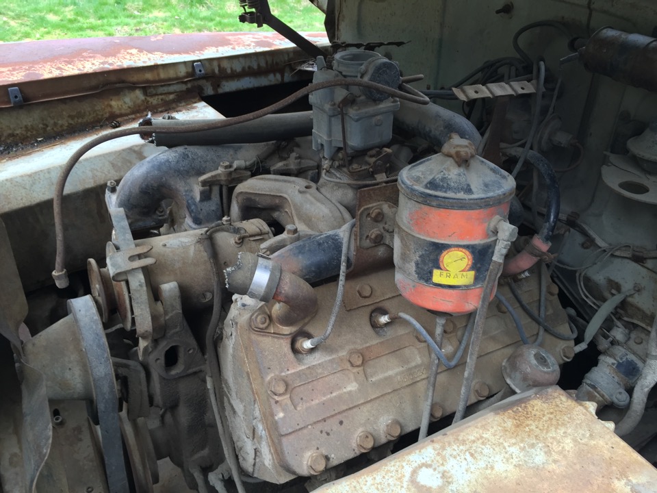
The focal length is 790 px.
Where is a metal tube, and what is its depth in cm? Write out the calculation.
Pixel: (432, 376)
Edges: (420, 439), (442, 313)
Span in the image = √((442 − 420)² + (439 − 313)²) = 128 px
Actual span ≈ 17.5 cm
Depth = focal length × actual span ÷ span in the image = 790 × 17.5 ÷ 128 = 108.0 cm
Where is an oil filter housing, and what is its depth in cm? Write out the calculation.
Pixel: (449, 226)
Edges: (432, 309), (464, 139)
Span in the image = √((464 − 432)² + (309 − 139)²) = 173 px
Actual span ≈ 21.6 cm
Depth = focal length × actual span ÷ span in the image = 790 × 21.6 ÷ 173 = 98.6 cm
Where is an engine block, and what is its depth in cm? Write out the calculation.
Pixel: (351, 375)
Edges: (228, 411), (564, 315)
Span in the image = √((564 − 228)² + (411 − 315)²) = 349 px
Actual span ≈ 48.9 cm
Depth = focal length × actual span ÷ span in the image = 790 × 48.9 ÷ 349 = 110.7 cm
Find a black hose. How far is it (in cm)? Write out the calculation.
Pixel: (227, 122)
Edges: (55, 207), (405, 86)
Span in the image = √((405 − 55)² + (207 − 86)²) = 370 px
Actual span ≈ 54.6 cm
Depth = focal length × actual span ÷ span in the image = 790 × 54.6 ÷ 370 = 116.6 cm
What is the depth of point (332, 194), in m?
1.257
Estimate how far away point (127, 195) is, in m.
1.386
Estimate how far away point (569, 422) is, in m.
0.953
